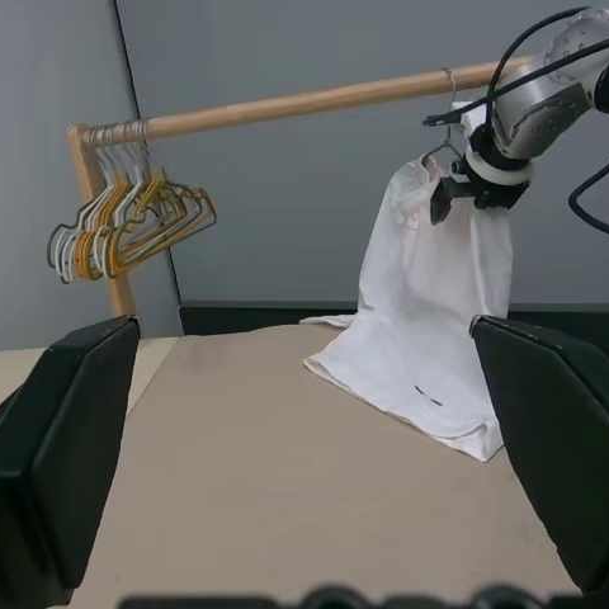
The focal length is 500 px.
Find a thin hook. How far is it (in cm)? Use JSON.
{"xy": [451, 89], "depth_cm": 58.8}
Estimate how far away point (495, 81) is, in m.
0.449
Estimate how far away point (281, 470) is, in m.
0.433
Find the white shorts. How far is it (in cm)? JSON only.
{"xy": [430, 292], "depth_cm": 58.7}
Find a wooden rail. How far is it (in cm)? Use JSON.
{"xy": [296, 99], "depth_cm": 64.4}
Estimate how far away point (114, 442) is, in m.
0.086
